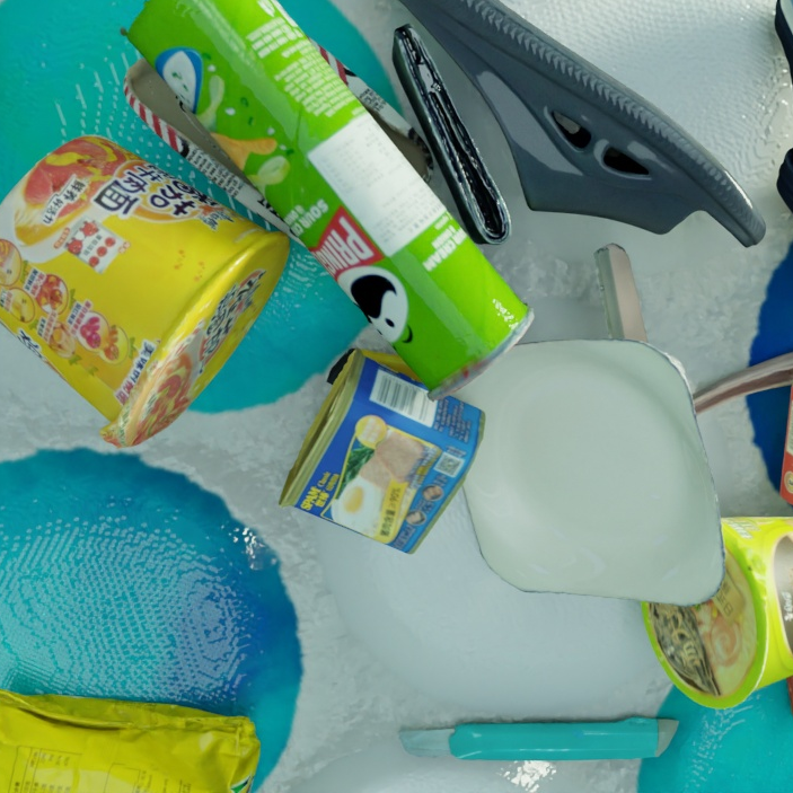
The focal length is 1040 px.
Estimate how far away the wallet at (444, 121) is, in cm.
56.6
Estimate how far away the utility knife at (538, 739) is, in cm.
66.3
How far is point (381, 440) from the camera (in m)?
0.560
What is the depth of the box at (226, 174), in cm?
56.2
